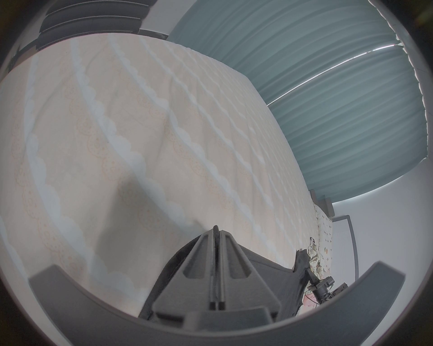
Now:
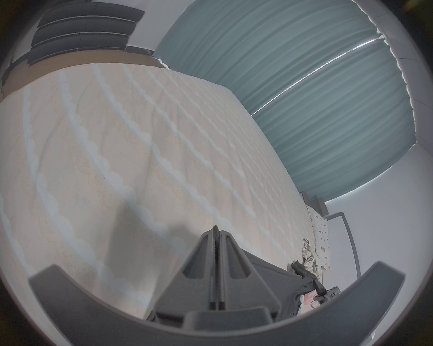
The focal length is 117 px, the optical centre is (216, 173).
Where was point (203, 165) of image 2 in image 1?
[224, 144]
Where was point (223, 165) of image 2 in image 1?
[243, 147]
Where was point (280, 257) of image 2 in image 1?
[290, 253]
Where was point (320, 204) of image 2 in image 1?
[327, 204]
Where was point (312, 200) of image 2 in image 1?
[320, 199]
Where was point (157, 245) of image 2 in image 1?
[167, 230]
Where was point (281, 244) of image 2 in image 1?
[292, 239]
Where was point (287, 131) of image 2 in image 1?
[303, 126]
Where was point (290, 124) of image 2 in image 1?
[306, 118]
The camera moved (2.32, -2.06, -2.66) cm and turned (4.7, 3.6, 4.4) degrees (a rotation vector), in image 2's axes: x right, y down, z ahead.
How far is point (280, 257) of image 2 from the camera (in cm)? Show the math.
Same point in image 1: (290, 253)
Lens distortion: too large to triangulate
Estimated depth ≈ 29.4 cm
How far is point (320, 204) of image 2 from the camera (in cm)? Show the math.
Same point in image 1: (327, 204)
Lens distortion: too large to triangulate
Estimated depth ≈ 138.7 cm
